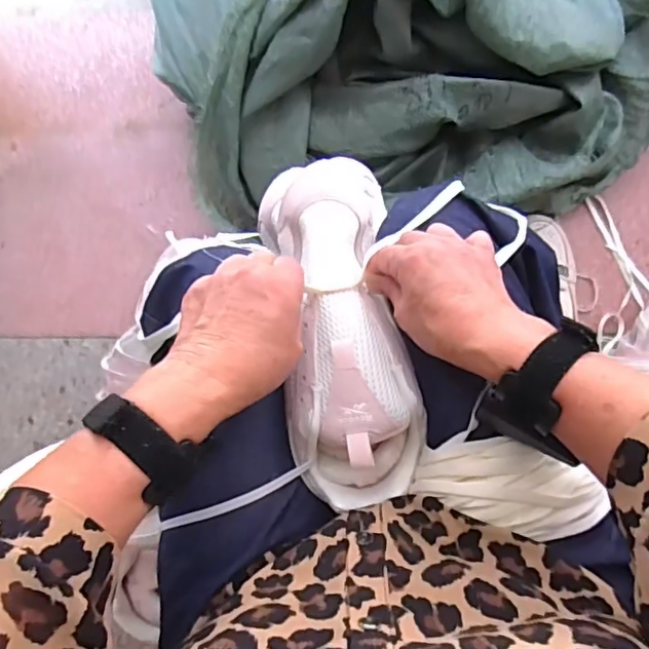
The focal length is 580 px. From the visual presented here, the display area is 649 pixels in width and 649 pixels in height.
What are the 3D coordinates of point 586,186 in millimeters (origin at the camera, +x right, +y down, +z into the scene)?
(363, -190, 804)

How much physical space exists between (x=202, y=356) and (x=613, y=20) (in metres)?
0.790

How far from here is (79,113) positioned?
948 millimetres

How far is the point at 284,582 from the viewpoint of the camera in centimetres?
34.6

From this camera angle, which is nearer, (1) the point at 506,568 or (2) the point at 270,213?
(1) the point at 506,568

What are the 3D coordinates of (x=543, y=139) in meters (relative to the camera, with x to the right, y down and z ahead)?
(0.299, -0.251, 0.799)

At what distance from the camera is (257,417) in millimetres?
423

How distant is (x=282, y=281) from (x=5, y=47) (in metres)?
0.894

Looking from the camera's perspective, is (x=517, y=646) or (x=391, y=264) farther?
(x=391, y=264)

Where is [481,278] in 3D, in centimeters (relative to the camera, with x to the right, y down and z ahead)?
(9.7, -2.8, 35.9)

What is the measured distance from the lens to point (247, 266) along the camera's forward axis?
358 millimetres

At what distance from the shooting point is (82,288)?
93.5cm

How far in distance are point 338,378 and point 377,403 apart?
3.1 centimetres

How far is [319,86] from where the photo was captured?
73.7 cm

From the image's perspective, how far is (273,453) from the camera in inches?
16.53

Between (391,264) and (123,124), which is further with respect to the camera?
(123,124)

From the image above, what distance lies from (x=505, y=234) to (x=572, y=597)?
0.842ft

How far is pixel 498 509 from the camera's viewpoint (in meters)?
0.370

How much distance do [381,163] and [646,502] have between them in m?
0.585

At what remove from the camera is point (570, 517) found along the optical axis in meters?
0.369

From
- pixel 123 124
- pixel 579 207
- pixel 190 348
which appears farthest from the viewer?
pixel 123 124

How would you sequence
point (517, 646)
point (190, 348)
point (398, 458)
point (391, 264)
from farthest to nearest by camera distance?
point (398, 458)
point (391, 264)
point (190, 348)
point (517, 646)

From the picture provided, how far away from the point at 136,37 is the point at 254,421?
0.786m
